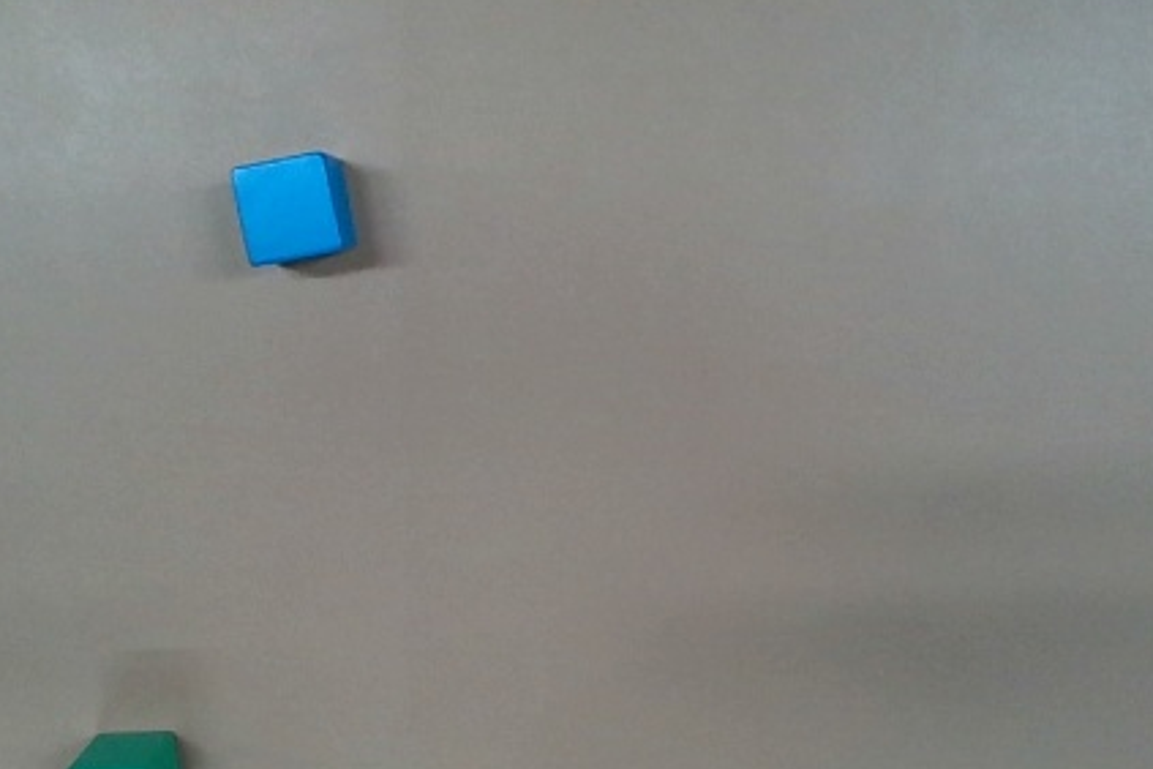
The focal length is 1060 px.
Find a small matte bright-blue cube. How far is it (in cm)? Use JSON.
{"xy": [293, 203], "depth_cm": 52.6}
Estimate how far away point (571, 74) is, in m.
0.553
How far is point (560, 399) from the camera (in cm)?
58.8
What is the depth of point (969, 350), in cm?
57.4
